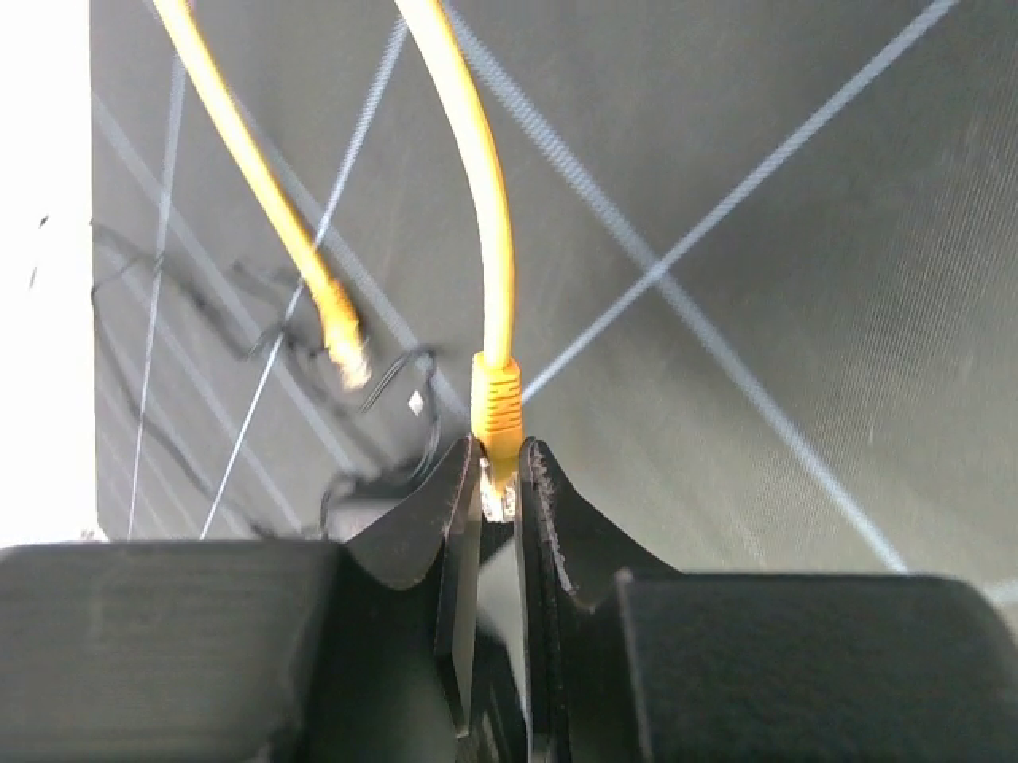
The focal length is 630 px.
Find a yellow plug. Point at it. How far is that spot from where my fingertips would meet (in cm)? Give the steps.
Where the fingertips would meet: at (499, 456), depth: about 14.9 cm
Yellow plug: at (497, 388), depth: about 13.4 cm
Ahead = object depth - fingertip depth = 13.4 - 14.9 = -1.5 cm
Right of the fingertips: about 0.0 cm
Down from the fingertips: about -1.6 cm
Straight-line distance = sqrt(ahead^2 + right^2 + down^2) = sqrt((-1.5)^2 + 0.0^2 + (-1.6)^2) = 2.2 cm
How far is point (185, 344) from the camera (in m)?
0.40
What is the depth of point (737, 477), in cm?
17.2
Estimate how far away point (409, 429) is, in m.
0.27
